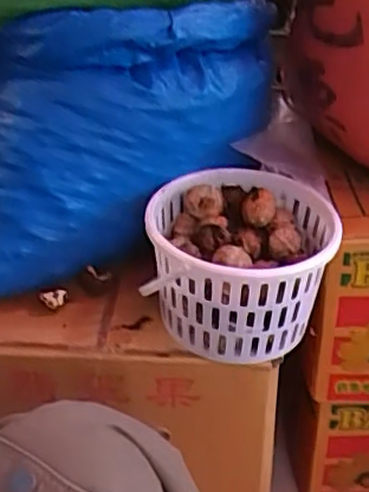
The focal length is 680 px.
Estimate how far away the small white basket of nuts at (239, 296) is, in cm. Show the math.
Endpoints: (145, 232), (342, 232)
Physical span ≈ 19.2 cm
Apparent span = 342 - 145 = 197 px
Distance from the camera = focal length × physical span / apparent span = 680 × 19.2 / 197 = 66.3 cm
